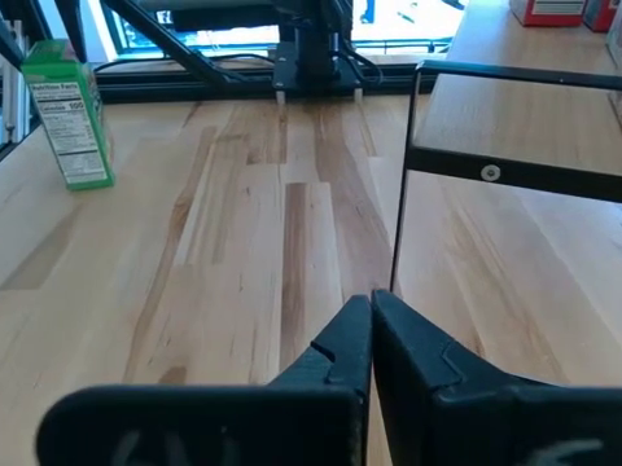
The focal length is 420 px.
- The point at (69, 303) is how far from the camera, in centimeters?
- Roughly 31.0 centimeters
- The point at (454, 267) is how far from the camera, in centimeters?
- Roughly 32.5 centimeters
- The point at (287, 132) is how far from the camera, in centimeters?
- Roughly 51.4 centimeters
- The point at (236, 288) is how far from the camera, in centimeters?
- Roughly 31.7 centimeters
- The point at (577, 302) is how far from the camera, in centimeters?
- Roughly 29.1 centimeters
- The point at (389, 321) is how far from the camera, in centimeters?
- Roughly 8.4 centimeters
